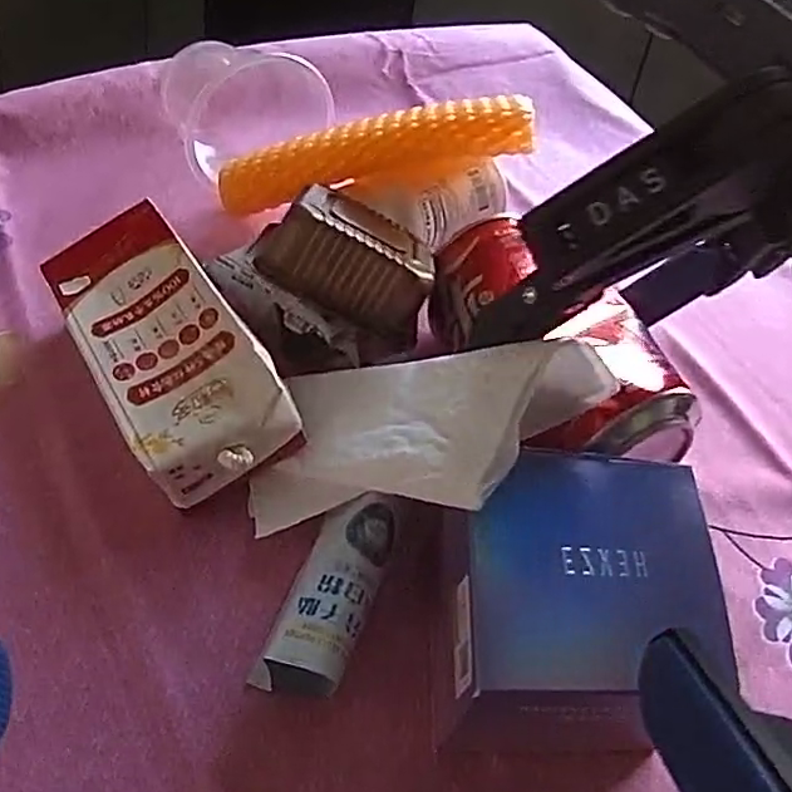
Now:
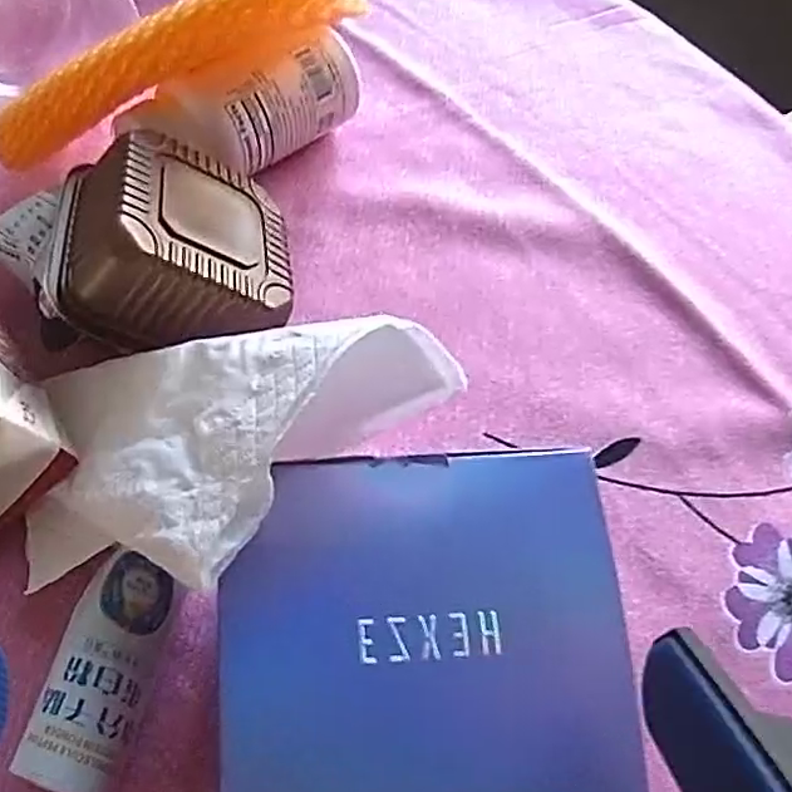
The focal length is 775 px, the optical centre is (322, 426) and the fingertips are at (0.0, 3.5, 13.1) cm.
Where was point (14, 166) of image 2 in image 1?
[234, 211]
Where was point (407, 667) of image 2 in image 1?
[596, 579]
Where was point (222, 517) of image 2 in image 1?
[477, 469]
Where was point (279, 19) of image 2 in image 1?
[482, 147]
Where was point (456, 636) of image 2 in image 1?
[620, 565]
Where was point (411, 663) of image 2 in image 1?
[598, 577]
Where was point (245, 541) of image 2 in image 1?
[497, 484]
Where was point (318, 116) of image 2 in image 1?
[475, 221]
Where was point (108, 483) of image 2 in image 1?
[356, 453]
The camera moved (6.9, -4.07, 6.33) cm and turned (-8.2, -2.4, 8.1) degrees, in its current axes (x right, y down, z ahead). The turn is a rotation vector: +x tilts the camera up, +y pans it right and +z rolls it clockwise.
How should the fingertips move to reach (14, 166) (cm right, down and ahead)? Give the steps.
In image 1: (234, 211)
Lens distortion: too large to triangulate
Estimated depth ~ 24.9 cm
Right of the camera ~ -11.0 cm
Down from the camera ~ -9.2 cm
From the fingertips = (right, down, depth) - fingertips = (-11.0, -9.2, 24.9) - (0.0, 3.5, 13.1) = (-11.0, -12.7, 11.8) cm
Would the fingertips close on that exact spot? no
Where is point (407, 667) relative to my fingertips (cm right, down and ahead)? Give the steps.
In image 1: (596, 579)
Lens distortion: significant, but it mostly cancels in the depth
With the camera's turn undone = (596, 579) rotated by (8.2, 2.4, -8.1) degrees = (640, 426)
Parallax in y = 426 - 667 = -241 px
Pixels from centre = 426 - 426 = 0 px
Depth = (focal length * move down - pixels from centre * move ahead) / parallax = (775 * (-4.07) - 0 * 6.33) / (-241) = (-3154.25 - 0) / (-241) = -3154.25 / (-241) = 13.1 cm
Right of the camera = (x - centre x) * depth / focal length = (407 - 322) * 13.1 / 775 = 1.4 cm
Down from the camera = (y - centre y) * depth / focal length = (667 - 426) * 13.1 / 775 = 4.1 cm
From the fingertips = (right, down, depth) - fingertips = (1.4, 4.1, 13.1) - (0.0, 3.5, 13.1) = (1.4, 0.6, 0.0) cm
Would the fingertips close on that exact spot? yes
